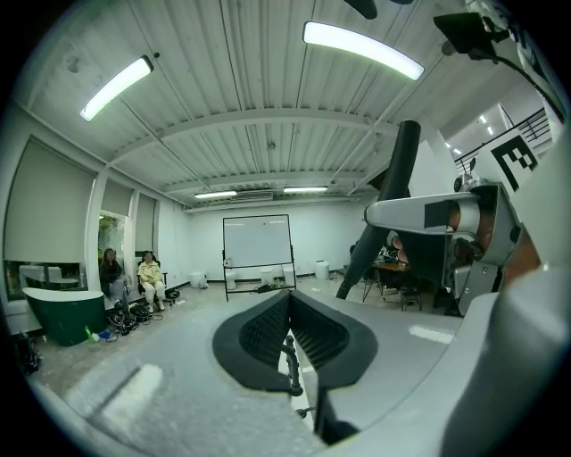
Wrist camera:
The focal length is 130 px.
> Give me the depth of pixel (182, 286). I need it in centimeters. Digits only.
321
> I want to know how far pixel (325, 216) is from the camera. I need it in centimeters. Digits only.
442
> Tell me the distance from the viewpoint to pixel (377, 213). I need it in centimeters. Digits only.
12
